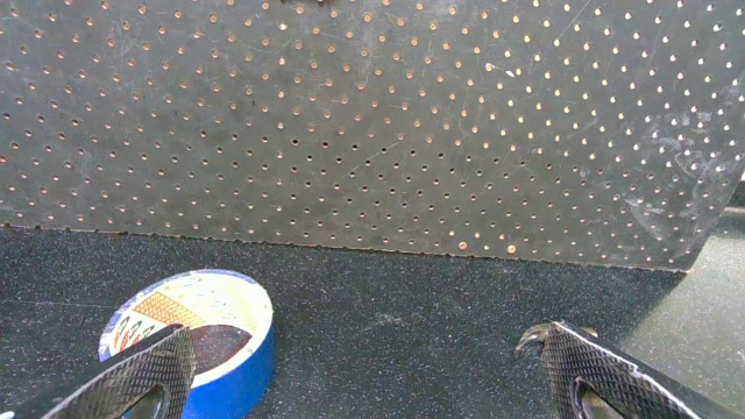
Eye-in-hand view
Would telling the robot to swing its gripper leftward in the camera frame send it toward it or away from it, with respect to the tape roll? toward it
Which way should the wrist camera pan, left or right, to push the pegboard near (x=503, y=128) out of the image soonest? left
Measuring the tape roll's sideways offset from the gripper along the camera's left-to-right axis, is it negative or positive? negative
